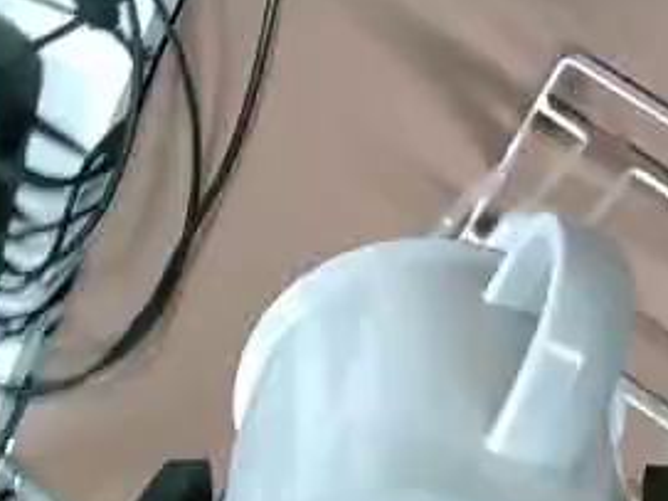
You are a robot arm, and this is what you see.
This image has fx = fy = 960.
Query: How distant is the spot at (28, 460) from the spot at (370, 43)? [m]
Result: About 0.413 meters apart.
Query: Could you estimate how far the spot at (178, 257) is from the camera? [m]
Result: Somewhere near 0.572 meters.
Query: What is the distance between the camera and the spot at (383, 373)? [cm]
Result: 14.3 centimeters from the camera.
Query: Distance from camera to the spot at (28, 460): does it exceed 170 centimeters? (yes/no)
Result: no
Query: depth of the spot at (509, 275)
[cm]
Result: Somewhere near 15.4 centimeters.
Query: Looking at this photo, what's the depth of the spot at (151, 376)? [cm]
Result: About 62.2 centimeters from the camera.
